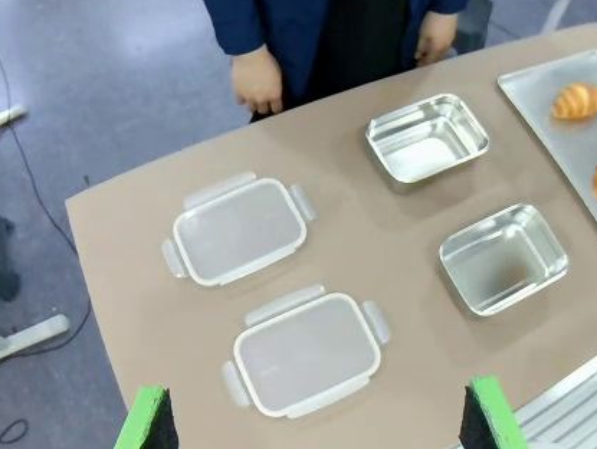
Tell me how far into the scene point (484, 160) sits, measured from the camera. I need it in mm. Looks like 845 millimeters.
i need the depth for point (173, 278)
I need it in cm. Around 75.8 centimeters.
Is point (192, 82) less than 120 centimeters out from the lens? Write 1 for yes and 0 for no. 0
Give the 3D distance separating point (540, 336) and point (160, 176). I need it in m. The distance is about 0.648 meters.
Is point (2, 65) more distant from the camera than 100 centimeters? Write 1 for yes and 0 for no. 1
